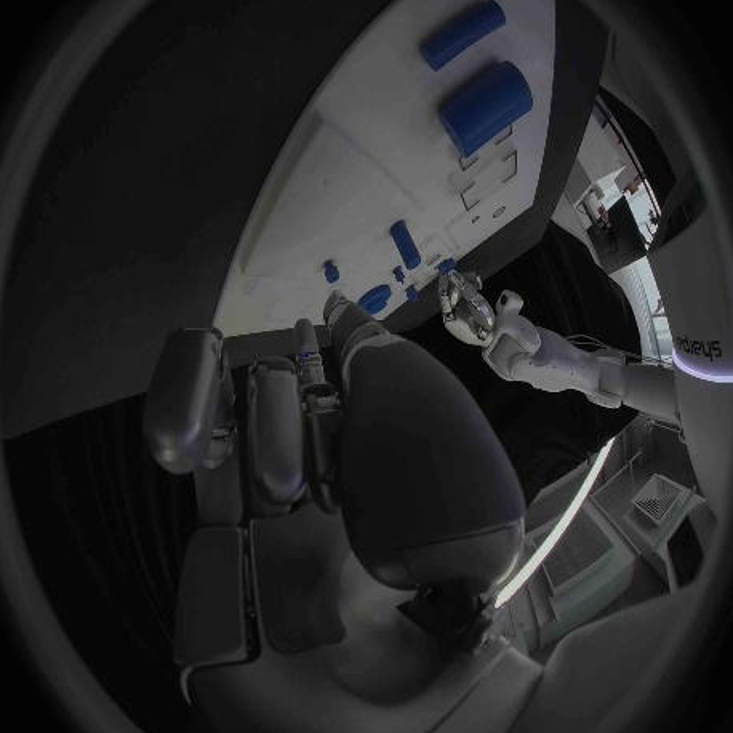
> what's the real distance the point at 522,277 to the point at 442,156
Around 1267 mm, point to point.
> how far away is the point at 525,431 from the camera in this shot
Roughly 981 mm from the viewpoint.
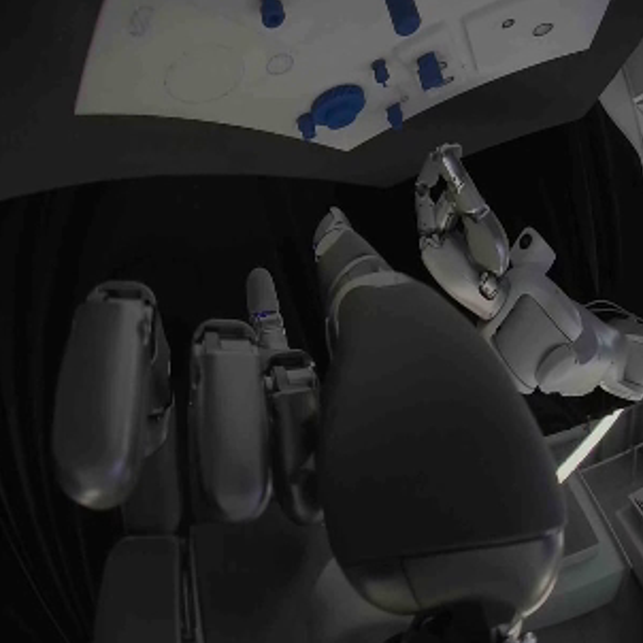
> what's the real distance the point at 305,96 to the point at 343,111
Around 45 mm, point to point.
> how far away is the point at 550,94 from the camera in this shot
Roughly 339 mm from the viewpoint.
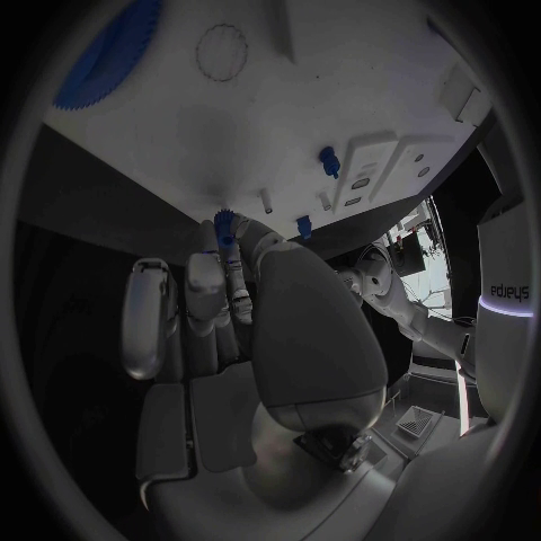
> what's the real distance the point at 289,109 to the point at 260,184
Around 63 mm, point to point.
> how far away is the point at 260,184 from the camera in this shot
Roughly 131 mm from the viewpoint.
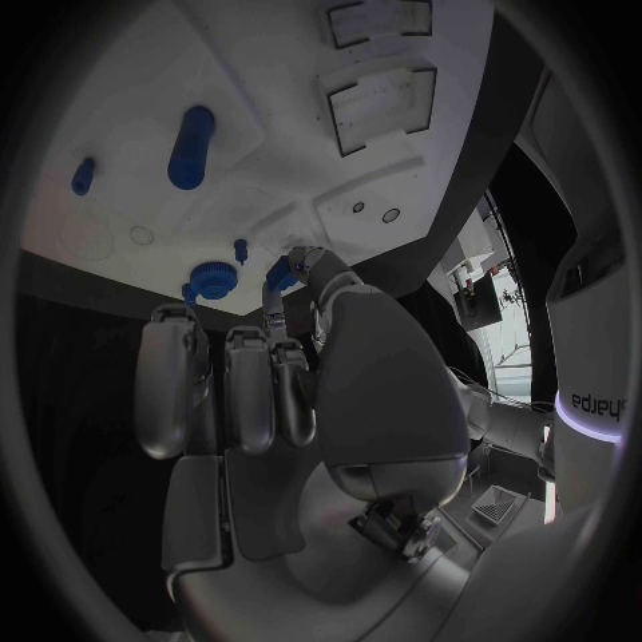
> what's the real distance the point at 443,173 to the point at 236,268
Around 266 mm, point to point.
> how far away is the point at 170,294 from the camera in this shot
Roughly 207 mm from the viewpoint.
